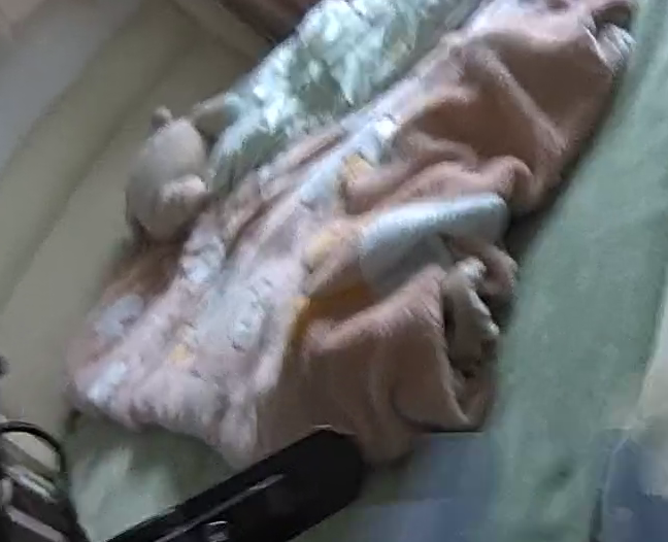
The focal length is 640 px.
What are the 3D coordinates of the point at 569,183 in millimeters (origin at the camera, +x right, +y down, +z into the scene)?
(170, -65, 439)

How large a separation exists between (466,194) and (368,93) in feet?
1.85

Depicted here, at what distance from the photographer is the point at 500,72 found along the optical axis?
1.608 ft

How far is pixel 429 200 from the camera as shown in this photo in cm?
45.4

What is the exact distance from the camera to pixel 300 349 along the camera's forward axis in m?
0.42

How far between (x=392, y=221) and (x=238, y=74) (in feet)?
7.16

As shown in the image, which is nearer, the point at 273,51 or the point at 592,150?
the point at 592,150

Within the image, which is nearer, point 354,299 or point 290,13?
point 354,299

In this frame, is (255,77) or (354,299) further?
(255,77)

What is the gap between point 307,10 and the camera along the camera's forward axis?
2.20 metres

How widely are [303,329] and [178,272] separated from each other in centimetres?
103.5

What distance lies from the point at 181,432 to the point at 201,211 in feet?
2.42

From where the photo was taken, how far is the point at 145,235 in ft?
5.64

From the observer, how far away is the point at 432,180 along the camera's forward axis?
18.35 inches

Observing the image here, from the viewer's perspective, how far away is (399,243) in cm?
42.2

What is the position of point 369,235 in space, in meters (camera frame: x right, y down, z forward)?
(0.024, -0.024, 0.426)

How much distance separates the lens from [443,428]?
0.39 metres

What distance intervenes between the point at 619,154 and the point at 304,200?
1.114 feet

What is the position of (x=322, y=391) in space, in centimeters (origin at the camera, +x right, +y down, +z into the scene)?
(-0.9, 7.7, 41.1)

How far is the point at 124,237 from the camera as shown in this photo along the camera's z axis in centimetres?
214.4

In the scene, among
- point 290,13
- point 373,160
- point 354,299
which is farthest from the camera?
point 290,13

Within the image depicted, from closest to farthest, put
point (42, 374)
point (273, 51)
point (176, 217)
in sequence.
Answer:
point (176, 217) → point (42, 374) → point (273, 51)

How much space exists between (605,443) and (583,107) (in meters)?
0.28
